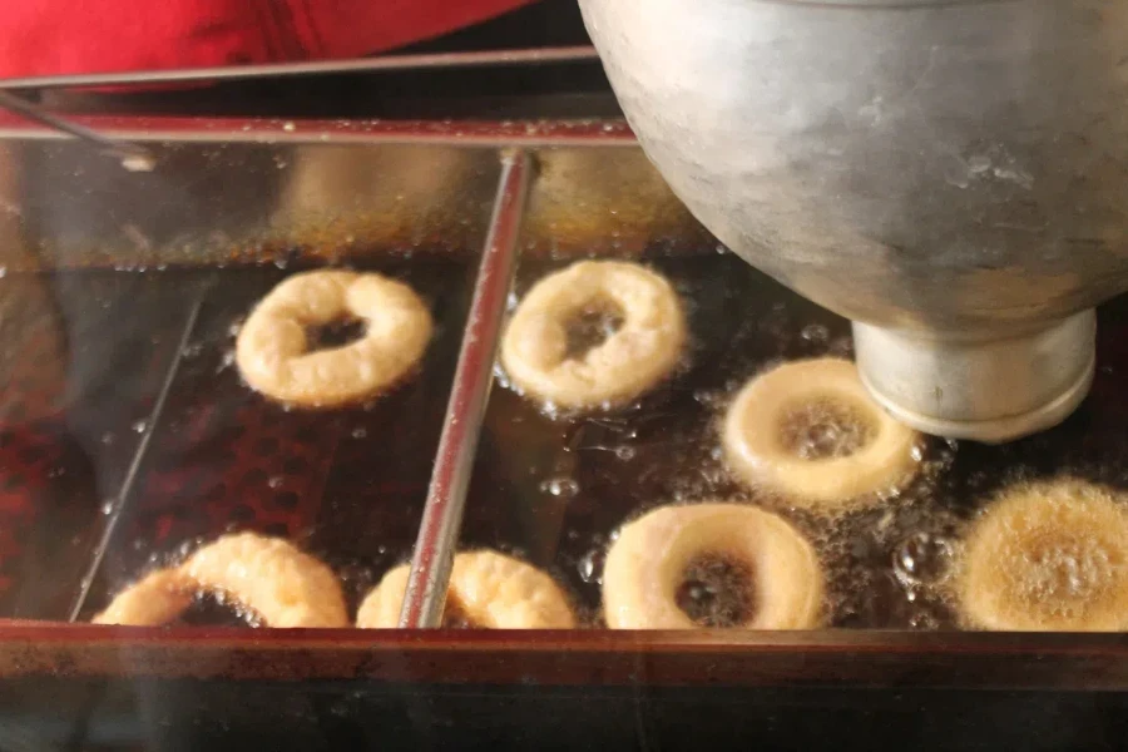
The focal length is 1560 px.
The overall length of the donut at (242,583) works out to 9 cm.
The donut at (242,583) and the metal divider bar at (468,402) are 11 cm apart.
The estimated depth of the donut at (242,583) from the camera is 58 cm.
